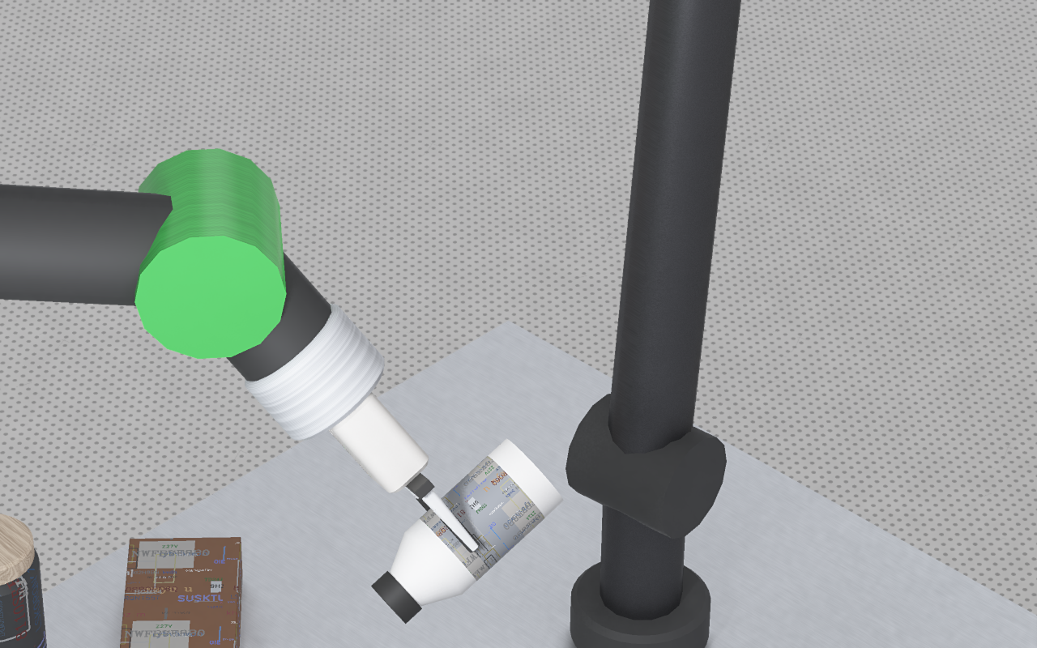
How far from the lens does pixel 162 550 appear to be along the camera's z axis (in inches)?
92.33

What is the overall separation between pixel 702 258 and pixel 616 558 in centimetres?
23.5

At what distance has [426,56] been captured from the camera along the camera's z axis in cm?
470.2

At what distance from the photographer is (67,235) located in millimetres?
1877

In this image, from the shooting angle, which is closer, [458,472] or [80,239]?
[80,239]

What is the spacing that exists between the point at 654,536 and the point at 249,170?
0.453 m

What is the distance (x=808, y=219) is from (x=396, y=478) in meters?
2.477

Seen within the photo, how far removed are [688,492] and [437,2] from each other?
2.664 meters

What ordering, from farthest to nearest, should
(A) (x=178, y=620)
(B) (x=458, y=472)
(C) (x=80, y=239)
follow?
(B) (x=458, y=472) → (A) (x=178, y=620) → (C) (x=80, y=239)

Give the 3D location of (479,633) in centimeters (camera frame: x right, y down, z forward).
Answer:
(-2.7, 21.0, 233.4)

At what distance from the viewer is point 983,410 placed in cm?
404.6

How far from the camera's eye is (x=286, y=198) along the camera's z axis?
14.456ft

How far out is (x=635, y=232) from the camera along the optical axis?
214.7 centimetres

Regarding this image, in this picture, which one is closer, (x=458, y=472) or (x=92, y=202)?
(x=92, y=202)

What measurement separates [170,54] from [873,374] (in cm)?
116.1

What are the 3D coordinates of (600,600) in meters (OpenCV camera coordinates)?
(0.055, 0.186, 2.309)

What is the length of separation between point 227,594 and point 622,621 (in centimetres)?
26.6

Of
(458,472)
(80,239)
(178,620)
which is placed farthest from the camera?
(458,472)

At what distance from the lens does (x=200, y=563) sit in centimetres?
233.4

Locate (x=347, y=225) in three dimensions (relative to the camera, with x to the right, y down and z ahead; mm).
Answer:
(-216, -125, 4355)

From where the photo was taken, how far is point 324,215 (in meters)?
4.373

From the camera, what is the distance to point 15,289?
188.1 cm

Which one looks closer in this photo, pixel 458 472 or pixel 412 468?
pixel 412 468
